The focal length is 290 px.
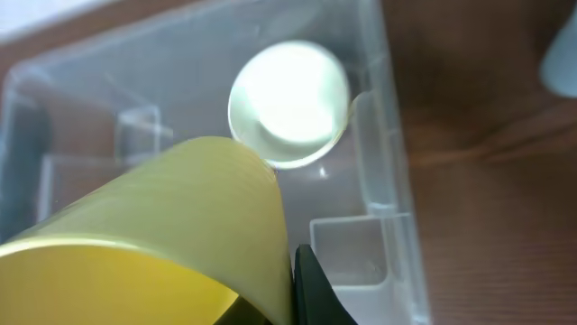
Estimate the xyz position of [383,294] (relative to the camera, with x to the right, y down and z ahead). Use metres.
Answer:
(0.095, 0.130, 0.284)

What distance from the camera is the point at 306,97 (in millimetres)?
314

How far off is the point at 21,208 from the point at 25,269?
316 mm

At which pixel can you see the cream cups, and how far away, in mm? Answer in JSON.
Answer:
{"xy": [288, 102], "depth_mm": 322}

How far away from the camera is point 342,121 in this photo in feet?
0.871

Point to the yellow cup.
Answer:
[171,236]

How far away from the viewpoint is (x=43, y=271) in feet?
0.249

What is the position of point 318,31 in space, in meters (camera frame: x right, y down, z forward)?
(0.031, -0.123, 0.277)

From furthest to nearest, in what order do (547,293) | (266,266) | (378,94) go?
1. (547,293)
2. (378,94)
3. (266,266)

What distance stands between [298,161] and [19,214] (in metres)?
0.296

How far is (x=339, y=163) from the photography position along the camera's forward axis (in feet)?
1.045

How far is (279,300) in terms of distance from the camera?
6.5 centimetres

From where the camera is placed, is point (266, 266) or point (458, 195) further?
point (458, 195)

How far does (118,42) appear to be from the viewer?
0.273m

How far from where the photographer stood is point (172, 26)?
0.257m

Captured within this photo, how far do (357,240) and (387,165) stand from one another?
125 millimetres

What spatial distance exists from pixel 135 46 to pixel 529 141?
37.7 cm

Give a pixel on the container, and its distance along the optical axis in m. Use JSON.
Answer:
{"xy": [379, 171], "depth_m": 0.209}

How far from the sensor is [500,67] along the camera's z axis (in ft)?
0.931
